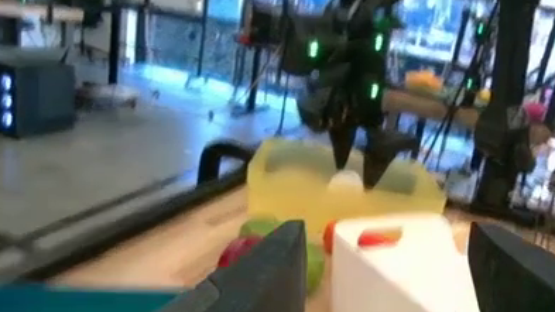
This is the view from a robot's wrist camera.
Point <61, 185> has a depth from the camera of 280.7 cm.
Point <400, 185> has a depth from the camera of 72.4 cm.
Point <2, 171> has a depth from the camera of 289.8 cm.
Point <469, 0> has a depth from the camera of 343.9 cm.
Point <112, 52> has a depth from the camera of 456.7 cm.
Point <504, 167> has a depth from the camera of 68.5 cm.
